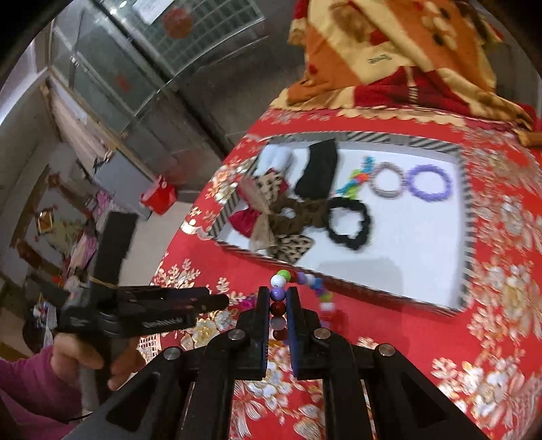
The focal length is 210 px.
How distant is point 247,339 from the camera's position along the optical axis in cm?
7.9

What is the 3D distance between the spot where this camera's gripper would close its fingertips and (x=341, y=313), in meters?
0.11

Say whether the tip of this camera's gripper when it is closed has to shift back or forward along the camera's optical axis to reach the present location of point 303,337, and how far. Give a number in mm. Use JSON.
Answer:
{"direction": "back", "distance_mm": 49}

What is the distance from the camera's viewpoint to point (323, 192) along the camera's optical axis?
264 mm

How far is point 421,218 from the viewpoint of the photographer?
203 millimetres

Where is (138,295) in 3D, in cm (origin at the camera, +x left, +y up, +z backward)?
(14.7, -6.1, -18.8)

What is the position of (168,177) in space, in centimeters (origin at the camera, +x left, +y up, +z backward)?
(124.1, 73.9, -217.7)

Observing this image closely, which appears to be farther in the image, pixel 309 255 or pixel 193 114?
pixel 193 114

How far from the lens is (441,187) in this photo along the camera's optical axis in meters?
0.20

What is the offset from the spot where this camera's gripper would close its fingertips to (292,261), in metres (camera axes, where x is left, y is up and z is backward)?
(-0.022, 0.011, -0.122)

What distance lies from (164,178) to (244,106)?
71.32 inches

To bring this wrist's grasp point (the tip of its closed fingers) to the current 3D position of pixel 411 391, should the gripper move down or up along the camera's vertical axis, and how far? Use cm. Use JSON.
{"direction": "down", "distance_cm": 1.6}

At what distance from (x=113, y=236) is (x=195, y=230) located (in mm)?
255

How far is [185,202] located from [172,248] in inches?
79.53

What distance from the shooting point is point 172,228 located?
6.706 feet

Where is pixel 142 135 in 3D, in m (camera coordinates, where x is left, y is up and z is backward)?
(1.227, 0.980, -1.490)

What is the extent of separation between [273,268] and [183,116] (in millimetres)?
1176

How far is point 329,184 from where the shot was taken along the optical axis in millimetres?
267

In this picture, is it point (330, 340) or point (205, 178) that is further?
point (205, 178)

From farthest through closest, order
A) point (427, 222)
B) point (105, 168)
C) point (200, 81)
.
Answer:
point (105, 168)
point (200, 81)
point (427, 222)

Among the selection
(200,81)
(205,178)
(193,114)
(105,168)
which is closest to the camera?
(200,81)

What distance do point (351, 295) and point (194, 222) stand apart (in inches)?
12.38

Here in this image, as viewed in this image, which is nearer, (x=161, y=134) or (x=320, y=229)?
(x=320, y=229)

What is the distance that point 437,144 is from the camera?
0.663 feet

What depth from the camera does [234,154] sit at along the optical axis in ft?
1.48

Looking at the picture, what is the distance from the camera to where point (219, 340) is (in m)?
0.07

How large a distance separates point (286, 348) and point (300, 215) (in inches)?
6.33
